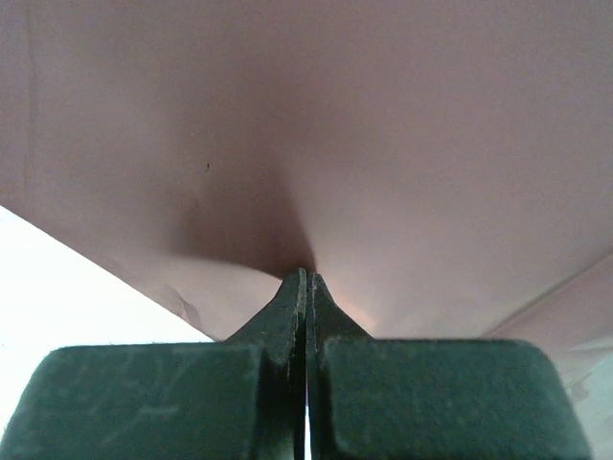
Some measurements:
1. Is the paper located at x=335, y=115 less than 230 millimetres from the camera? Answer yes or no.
yes
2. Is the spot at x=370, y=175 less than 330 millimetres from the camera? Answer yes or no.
yes
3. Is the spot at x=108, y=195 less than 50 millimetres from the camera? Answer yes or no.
no
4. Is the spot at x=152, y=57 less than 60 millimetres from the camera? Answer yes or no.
no
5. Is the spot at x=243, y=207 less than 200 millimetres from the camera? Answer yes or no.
yes
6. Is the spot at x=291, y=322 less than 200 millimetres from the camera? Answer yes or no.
yes
